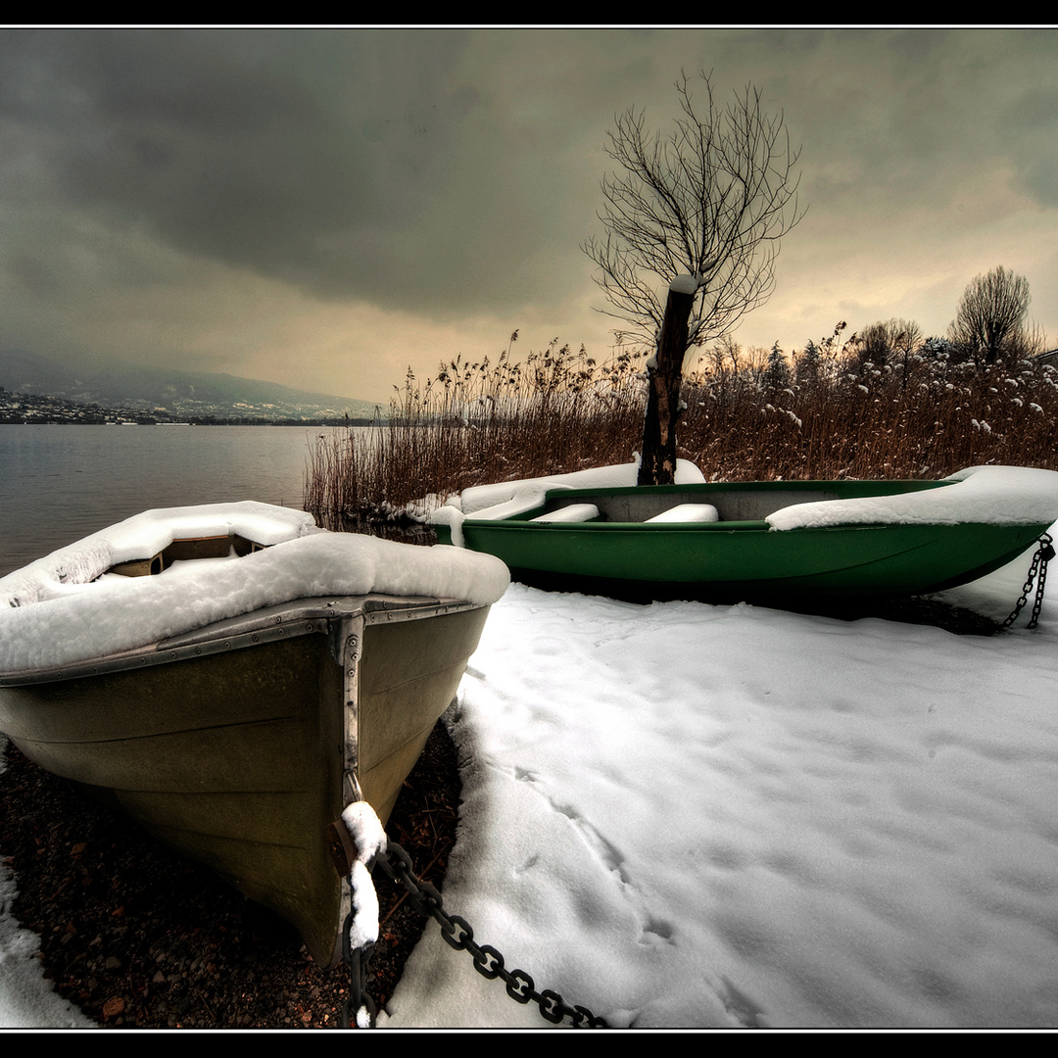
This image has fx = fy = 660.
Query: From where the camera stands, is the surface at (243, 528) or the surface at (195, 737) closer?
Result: The surface at (195, 737), I think.
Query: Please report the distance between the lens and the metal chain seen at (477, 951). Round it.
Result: 1.4 meters.
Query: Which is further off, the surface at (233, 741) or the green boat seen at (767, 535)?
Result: I think the green boat seen at (767, 535).
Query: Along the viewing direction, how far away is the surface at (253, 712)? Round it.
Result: That's 1.5 meters.
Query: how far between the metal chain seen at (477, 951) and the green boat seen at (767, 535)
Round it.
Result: About 2.6 meters, straight-line.
